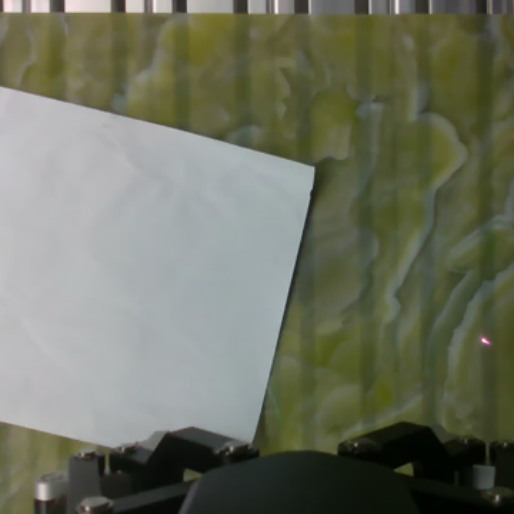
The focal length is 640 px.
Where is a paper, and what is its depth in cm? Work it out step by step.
Location: (76, 234)
Edge pixels: (21, 424), (93, 110)
Size in pixels = √((93 - 21)² + (424 - 110)²) = 322 px
Actual size ≈ 21.0 cm
Distance from the camera = focal length × actual size / size in pixels = 640 × 21.0 / 322 = 41.7 cm
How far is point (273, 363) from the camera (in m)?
0.424
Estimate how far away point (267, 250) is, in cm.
42.3
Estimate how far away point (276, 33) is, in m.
0.425
